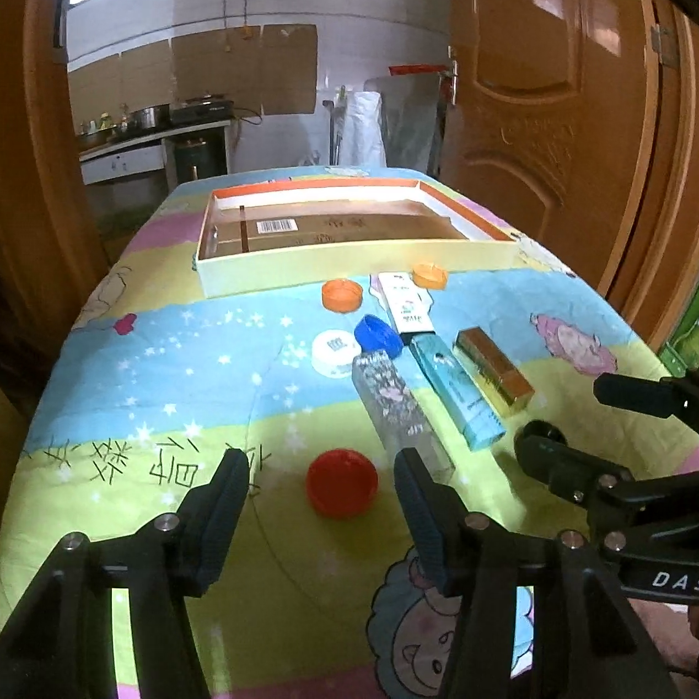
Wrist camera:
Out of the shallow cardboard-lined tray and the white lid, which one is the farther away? the shallow cardboard-lined tray
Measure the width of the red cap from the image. 1.2 in
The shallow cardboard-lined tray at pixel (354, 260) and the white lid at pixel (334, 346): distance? 3.8 in
